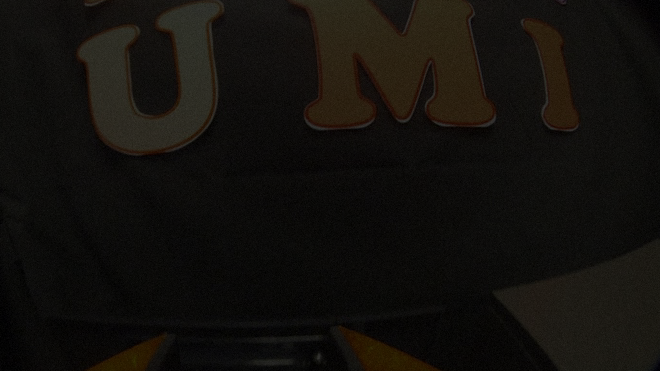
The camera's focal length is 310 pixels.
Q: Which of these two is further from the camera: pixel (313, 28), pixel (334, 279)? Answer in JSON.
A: {"estimate": "pixel (334, 279)"}
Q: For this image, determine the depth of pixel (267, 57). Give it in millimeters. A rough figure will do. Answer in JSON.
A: {"estimate_mm": 500}
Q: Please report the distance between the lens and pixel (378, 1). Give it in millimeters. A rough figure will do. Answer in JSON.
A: {"estimate_mm": 495}
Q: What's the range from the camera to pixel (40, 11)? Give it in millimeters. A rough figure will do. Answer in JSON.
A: {"estimate_mm": 373}
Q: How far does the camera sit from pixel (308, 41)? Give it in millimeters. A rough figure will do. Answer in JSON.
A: {"estimate_mm": 501}
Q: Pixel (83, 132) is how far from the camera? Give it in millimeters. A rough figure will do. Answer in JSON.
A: {"estimate_mm": 487}
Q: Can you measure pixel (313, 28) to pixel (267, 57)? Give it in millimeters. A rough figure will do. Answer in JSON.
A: {"estimate_mm": 107}
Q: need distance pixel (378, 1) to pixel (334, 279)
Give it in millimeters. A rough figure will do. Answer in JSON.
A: {"estimate_mm": 628}
